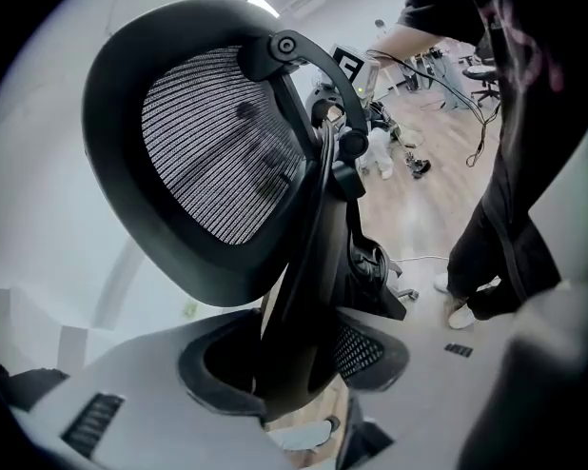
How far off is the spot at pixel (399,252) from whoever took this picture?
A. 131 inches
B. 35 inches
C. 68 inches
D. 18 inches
B. 35 inches
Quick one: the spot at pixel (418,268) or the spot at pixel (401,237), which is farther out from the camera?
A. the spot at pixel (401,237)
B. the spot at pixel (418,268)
A. the spot at pixel (401,237)
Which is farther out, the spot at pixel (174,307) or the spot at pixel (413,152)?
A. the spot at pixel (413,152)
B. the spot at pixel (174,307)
A. the spot at pixel (413,152)
